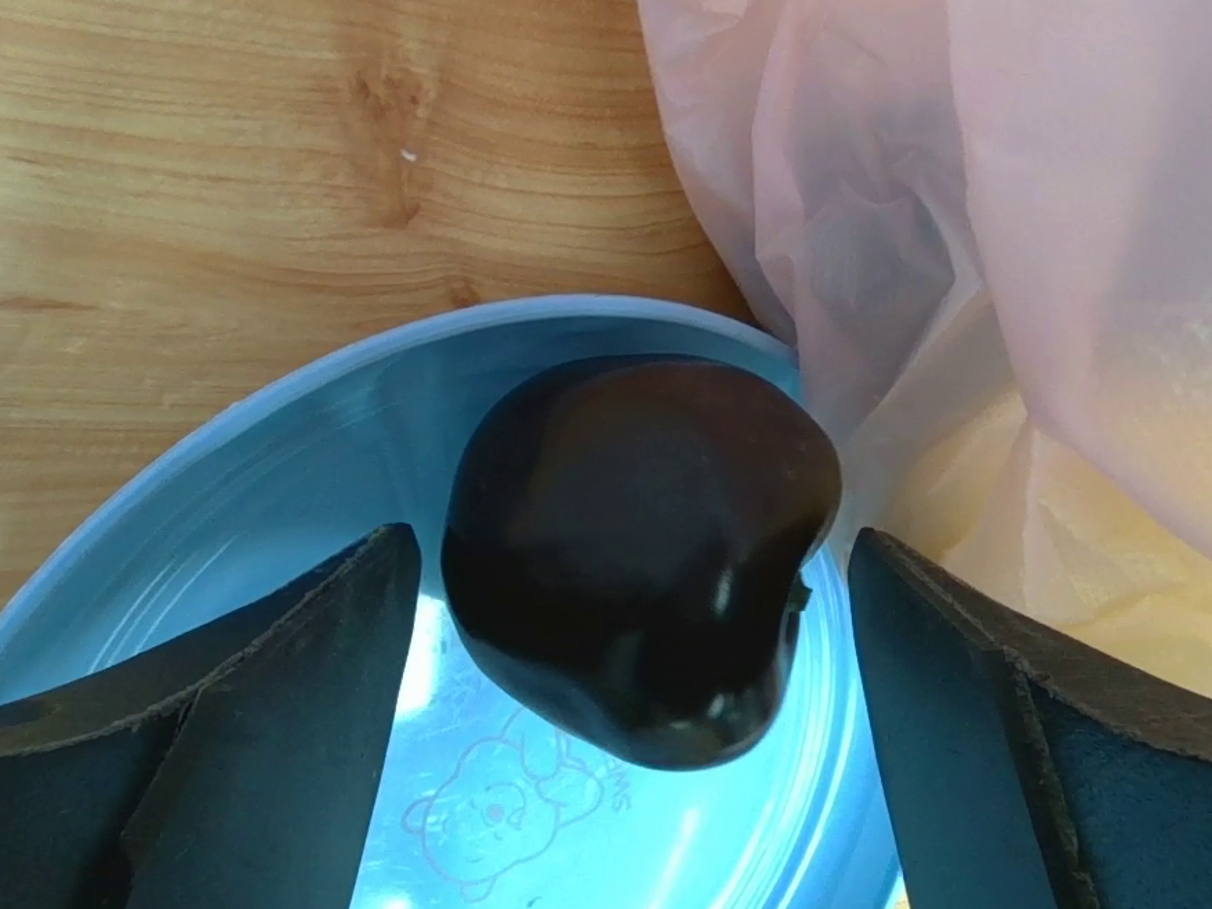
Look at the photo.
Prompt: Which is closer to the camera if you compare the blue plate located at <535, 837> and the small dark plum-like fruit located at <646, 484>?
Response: The small dark plum-like fruit is nearer.

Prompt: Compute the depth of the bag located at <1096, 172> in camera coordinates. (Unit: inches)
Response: It's roughly 3.9 in from the lens.

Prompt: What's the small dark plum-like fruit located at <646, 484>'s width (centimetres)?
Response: That'd be about 5.2 cm.

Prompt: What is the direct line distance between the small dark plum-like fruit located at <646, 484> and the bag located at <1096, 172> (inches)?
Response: That's roughly 2.5 in.

